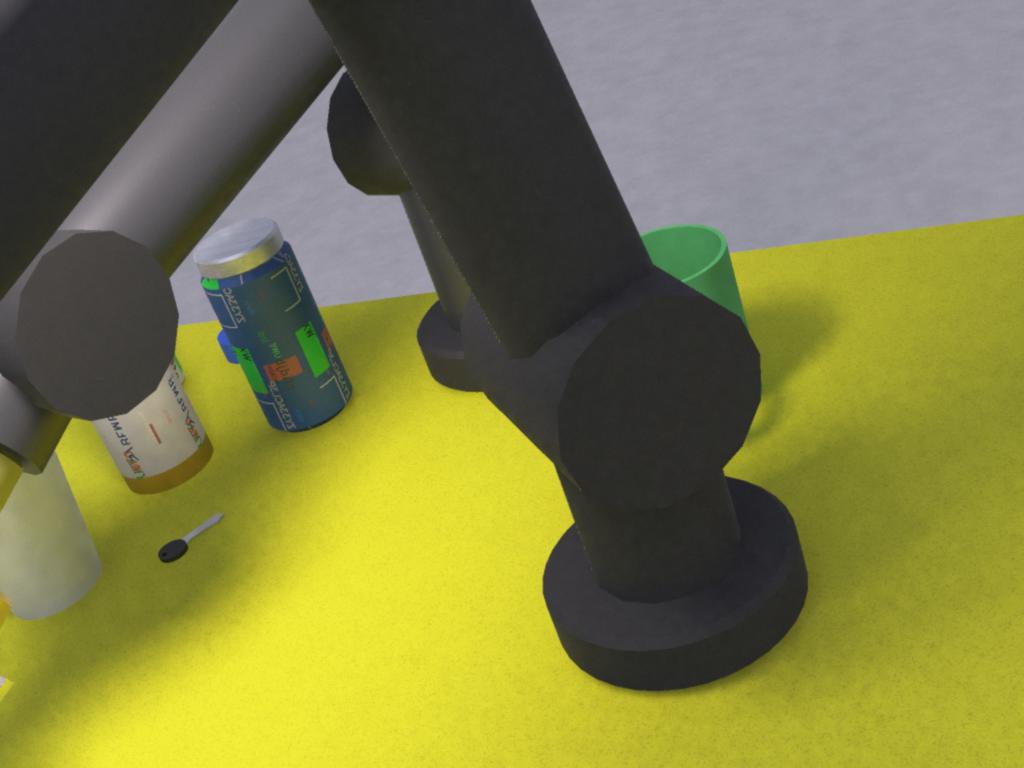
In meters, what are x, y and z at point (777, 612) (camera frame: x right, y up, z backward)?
(0.127, -0.109, -0.649)

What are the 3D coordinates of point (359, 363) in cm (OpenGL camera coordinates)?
(-11.7, 1.6, -103.9)

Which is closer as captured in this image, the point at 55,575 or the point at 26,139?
the point at 26,139

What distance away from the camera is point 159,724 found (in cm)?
75.2

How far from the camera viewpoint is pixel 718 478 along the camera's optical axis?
65.0 centimetres

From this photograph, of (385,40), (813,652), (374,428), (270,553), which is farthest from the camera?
(374,428)

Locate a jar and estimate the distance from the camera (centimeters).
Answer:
(273,324), 92.7 centimeters

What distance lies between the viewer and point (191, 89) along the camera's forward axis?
0.726 metres

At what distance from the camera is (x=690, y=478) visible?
606mm

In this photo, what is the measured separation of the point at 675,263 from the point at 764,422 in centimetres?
11.5

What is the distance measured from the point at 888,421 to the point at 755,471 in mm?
82

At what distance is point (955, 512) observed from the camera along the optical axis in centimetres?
69.9

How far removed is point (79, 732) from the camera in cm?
76.8

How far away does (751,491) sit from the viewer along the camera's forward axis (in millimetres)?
708

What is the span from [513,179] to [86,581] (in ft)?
1.617

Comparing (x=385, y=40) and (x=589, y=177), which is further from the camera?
(x=589, y=177)

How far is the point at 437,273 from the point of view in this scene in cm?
93.2

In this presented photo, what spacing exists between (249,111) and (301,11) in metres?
0.073
